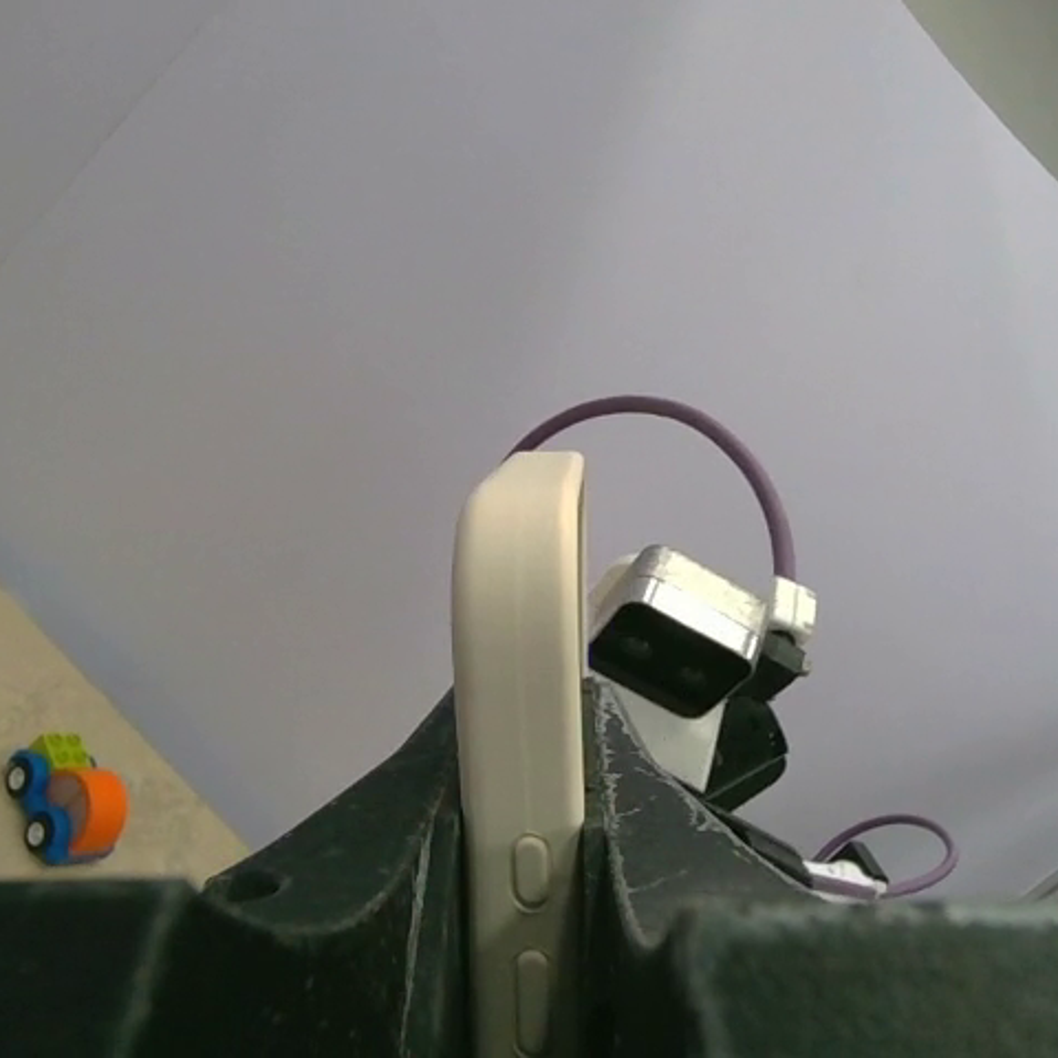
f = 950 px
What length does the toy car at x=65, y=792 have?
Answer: 10.1 centimeters
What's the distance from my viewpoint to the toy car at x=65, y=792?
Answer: 68.2 centimeters
